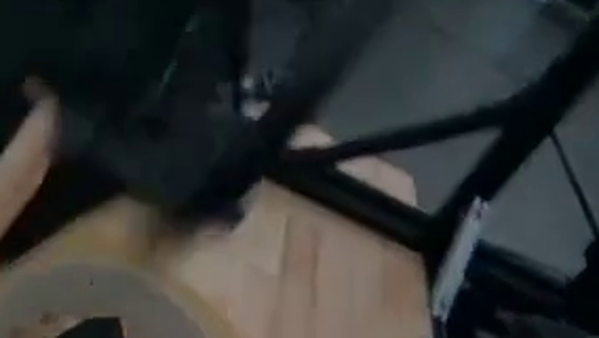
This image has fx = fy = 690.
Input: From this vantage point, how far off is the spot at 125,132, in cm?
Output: roughly 26.3 cm
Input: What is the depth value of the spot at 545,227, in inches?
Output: roughly 139.1 in
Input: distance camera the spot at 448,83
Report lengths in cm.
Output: roughly 442.0 cm
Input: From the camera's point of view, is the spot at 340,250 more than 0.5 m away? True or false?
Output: true
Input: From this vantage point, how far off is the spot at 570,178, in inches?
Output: roughly 168.5 in
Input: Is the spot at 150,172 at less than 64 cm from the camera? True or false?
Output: true
